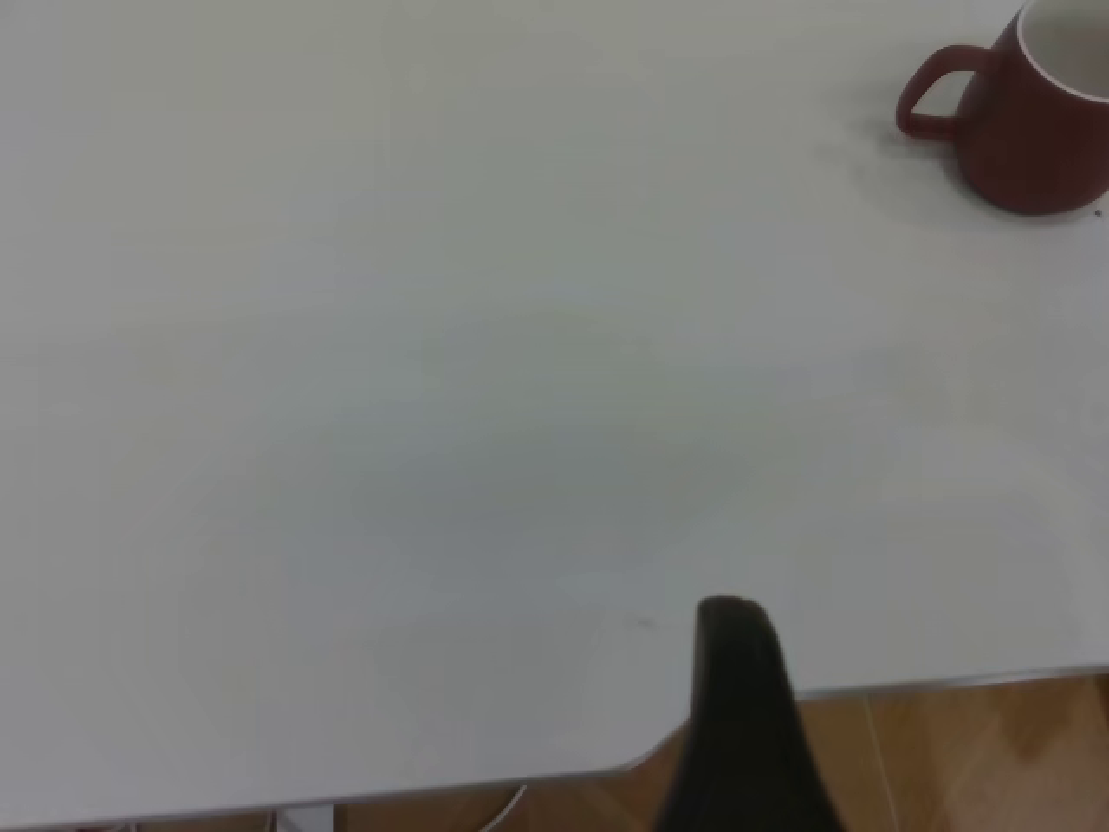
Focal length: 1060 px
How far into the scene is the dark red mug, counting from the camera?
Its depth is about 0.535 meters.
